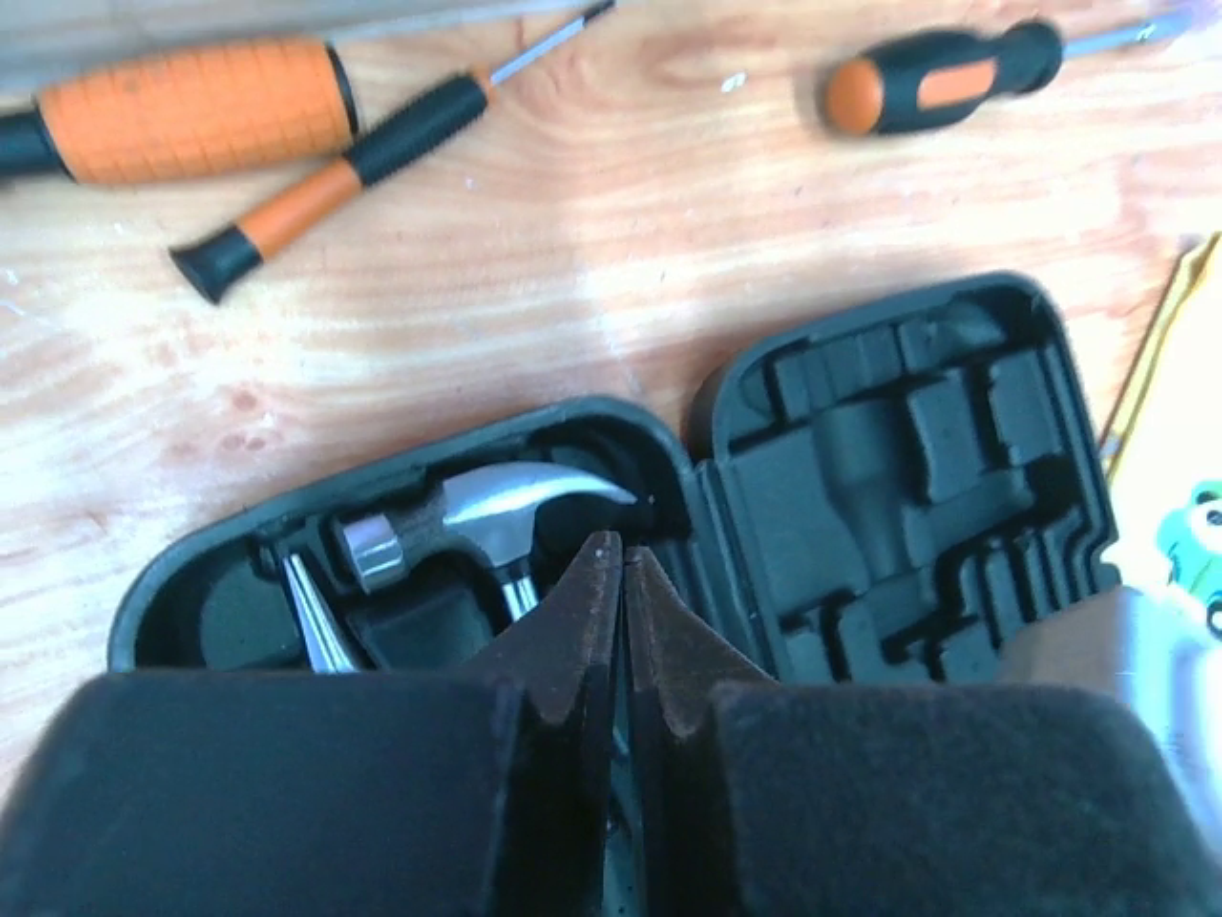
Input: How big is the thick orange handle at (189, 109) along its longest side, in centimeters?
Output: 6.4 centimeters
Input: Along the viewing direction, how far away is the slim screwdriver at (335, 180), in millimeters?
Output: 188 millimeters
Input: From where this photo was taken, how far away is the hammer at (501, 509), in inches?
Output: 7.2 inches
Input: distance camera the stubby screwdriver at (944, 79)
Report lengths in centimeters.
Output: 23.8 centimeters
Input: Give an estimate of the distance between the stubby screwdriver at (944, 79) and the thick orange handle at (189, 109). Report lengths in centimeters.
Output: 21.8 centimeters
